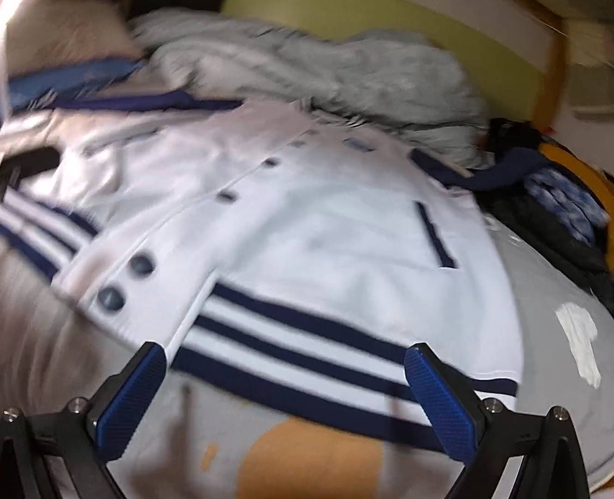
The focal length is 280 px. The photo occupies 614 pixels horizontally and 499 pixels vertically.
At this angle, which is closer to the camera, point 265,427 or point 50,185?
point 265,427

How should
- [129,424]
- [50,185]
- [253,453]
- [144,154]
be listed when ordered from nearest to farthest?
[129,424] → [253,453] → [50,185] → [144,154]

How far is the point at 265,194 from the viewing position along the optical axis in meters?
0.259

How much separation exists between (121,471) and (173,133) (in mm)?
427

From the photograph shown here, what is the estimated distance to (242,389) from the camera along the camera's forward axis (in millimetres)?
127

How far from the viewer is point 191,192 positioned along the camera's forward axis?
240 millimetres

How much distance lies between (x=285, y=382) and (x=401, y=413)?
6.6 cm

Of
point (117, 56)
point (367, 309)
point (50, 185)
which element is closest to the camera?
point (367, 309)

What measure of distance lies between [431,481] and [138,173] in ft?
1.172

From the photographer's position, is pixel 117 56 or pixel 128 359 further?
pixel 117 56

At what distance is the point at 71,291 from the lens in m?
0.129

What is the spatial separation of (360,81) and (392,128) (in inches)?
6.46

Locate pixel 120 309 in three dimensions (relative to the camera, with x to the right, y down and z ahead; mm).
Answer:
(-105, 33, 132)

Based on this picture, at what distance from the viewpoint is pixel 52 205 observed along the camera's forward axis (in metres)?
0.176

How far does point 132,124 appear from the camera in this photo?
13.64 inches

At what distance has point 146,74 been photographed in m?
0.773

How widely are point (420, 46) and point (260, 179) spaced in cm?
72.1

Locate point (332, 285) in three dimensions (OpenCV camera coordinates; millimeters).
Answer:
(16, 22, 176)

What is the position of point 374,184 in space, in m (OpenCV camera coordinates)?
(0.091, -0.087, 0.364)

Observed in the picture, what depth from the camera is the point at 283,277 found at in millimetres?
174

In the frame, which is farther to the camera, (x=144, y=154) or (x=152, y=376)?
(x=144, y=154)

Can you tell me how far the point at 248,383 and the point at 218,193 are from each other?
175 mm

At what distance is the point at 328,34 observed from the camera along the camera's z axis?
0.892 m
